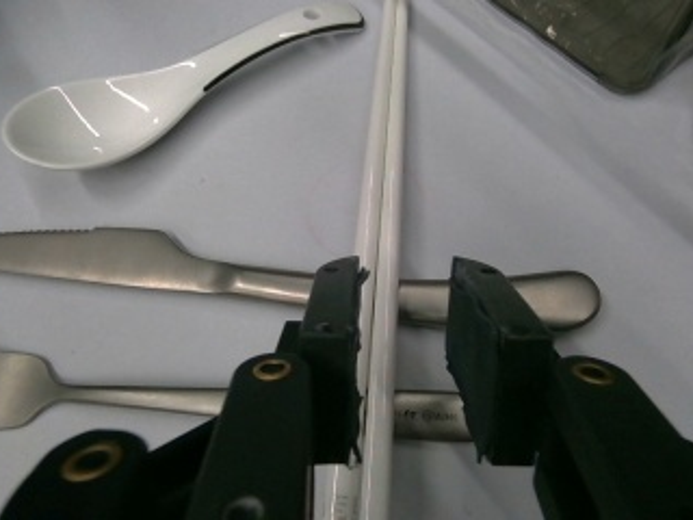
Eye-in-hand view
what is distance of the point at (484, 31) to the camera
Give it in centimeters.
Roughly 17.7 cm.
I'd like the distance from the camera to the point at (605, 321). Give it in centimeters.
About 13.1 cm from the camera.
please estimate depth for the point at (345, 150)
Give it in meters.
Roughly 0.166 m from the viewpoint.
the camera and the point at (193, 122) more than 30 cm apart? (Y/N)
N
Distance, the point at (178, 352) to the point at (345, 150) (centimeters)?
I get 8.7 cm.
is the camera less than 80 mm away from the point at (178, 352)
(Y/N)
N
